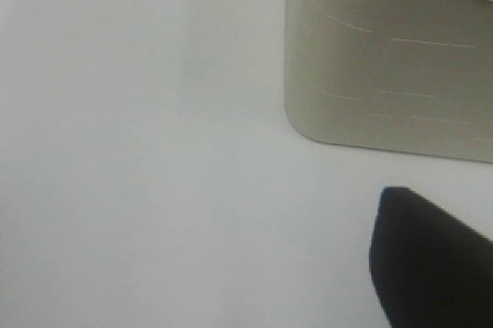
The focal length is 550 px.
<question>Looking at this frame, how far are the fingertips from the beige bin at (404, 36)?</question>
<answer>Roughly 22.9 cm</answer>
